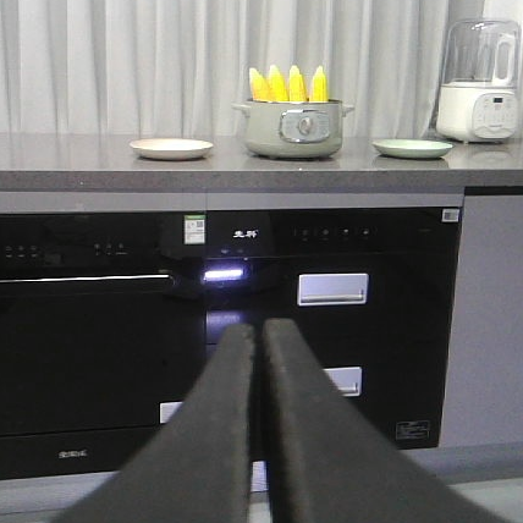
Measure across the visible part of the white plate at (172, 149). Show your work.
Actual size: about 17.9 cm
Endpoints: (132, 149), (210, 149)
Size in the image = 210 - 132 = 78 px
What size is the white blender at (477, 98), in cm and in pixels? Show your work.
Actual size: about 36.2 cm
Endpoints: (477, 20), (477, 141)
Size in the image = 141 - 20 = 121 px
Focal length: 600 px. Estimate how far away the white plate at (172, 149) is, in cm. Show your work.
Distance = focal length * actual size / size in the image = 600 * 17.9 / 78 = 137.7 cm
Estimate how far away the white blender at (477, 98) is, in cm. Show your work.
Distance = focal length * actual size / size in the image = 600 * 36.2 / 121 = 179.5 cm
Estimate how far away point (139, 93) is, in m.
1.85
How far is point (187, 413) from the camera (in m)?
0.09
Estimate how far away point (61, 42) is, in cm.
179.6
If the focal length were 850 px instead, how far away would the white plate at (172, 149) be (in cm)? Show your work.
Distance = focal length * actual size / size in the image = 850 * 17.9 / 78 = 195.1 cm
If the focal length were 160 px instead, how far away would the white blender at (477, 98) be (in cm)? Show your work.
Distance = focal length * actual size / size in the image = 160 * 36.2 / 121 = 47.9 cm
